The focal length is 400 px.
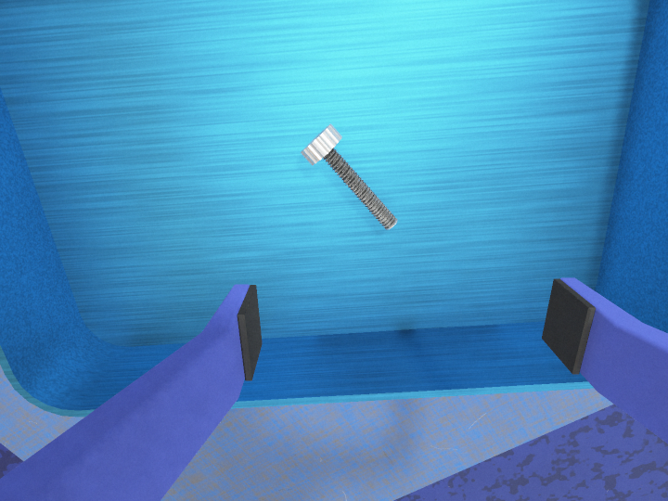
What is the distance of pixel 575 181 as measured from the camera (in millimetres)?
199

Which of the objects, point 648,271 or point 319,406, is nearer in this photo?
point 648,271

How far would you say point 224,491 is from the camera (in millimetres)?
283

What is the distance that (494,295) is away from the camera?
0.728 ft

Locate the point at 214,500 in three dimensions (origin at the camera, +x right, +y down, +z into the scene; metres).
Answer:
(-0.086, 0.181, 0.287)

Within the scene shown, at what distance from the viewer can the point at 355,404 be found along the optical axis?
25.4 centimetres

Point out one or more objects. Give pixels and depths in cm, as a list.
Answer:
- bolt (346, 173): 18.5 cm
- bin (225, 195): 20.1 cm

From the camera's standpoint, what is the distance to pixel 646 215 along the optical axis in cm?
18.0

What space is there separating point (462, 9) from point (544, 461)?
0.283m

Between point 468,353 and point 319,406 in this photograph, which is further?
point 319,406

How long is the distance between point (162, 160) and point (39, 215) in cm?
7.1

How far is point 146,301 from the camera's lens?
22.4cm

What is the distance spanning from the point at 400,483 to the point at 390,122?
24.5cm

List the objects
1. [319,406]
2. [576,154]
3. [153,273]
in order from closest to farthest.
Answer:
[576,154] < [153,273] < [319,406]

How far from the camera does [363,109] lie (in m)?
0.186

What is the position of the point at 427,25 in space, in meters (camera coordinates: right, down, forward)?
(0.041, -0.098, 0.174)

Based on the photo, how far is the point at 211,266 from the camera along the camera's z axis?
21.6cm

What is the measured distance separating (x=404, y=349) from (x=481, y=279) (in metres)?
0.057
